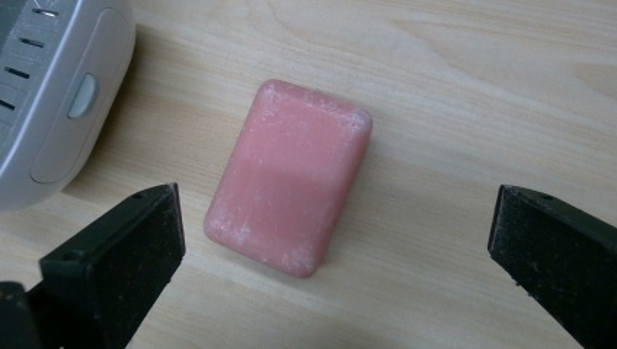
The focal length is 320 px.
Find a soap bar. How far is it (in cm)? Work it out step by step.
Position in the image: (290, 176)
Edges: (255, 259), (322, 93)
Apparent span = sqrt((322 - 255)**2 + (259 - 93)**2) = 179 px
Actual span ~ 7.5 cm
Depth = focal length * actual span / apparent span = 320 * 7.5 / 179 = 13.4 cm
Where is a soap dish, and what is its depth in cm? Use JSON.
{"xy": [44, 93], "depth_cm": 12.1}
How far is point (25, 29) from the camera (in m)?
0.160
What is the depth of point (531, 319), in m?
0.138
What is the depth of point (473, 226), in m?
0.146
